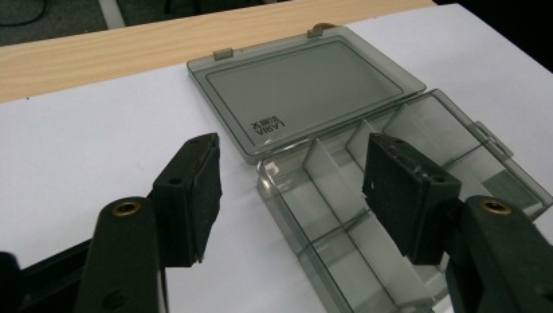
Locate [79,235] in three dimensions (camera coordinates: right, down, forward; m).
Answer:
(-0.132, 0.053, 0.194)

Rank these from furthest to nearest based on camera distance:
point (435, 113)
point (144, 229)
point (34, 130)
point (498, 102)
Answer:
1. point (498, 102)
2. point (435, 113)
3. point (34, 130)
4. point (144, 229)

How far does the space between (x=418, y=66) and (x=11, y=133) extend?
415 millimetres

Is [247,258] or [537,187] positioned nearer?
[247,258]

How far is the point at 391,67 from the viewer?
31.2 centimetres

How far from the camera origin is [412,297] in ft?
0.604

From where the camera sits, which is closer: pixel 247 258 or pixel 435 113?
pixel 247 258

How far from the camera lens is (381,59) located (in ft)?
1.052

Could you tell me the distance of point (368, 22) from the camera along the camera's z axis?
1.270ft

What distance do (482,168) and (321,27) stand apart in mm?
273

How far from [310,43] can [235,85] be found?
118 mm

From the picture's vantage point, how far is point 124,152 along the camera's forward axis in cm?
23.2

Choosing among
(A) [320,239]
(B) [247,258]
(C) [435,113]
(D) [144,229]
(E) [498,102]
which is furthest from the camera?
(E) [498,102]

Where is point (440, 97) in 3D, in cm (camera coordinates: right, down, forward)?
(15.5, -5.6, 27.4)

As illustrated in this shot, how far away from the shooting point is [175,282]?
189mm

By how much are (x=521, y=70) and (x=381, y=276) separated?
0.383 meters

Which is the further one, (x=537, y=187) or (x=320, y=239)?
(x=537, y=187)

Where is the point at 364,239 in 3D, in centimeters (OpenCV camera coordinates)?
(6.3, 6.0, 21.0)

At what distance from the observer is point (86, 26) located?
1.199 meters

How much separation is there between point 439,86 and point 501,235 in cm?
33.6

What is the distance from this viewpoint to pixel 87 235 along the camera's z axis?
195mm

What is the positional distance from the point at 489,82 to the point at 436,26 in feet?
0.372

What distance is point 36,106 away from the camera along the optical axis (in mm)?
240
